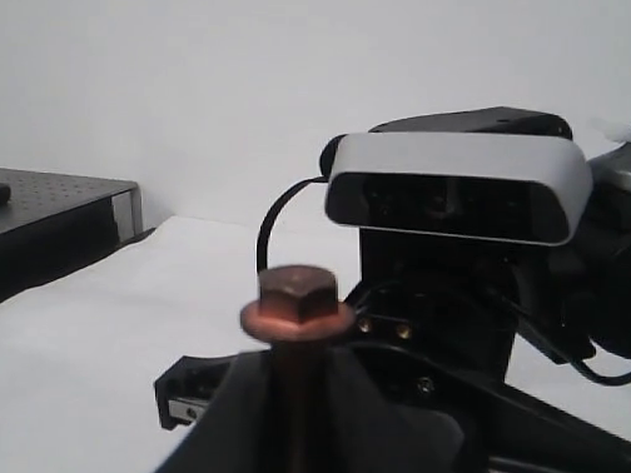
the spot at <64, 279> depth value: 65.9 cm
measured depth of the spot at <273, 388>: 10.2 cm
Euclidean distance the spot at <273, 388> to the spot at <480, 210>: 10.0 cm
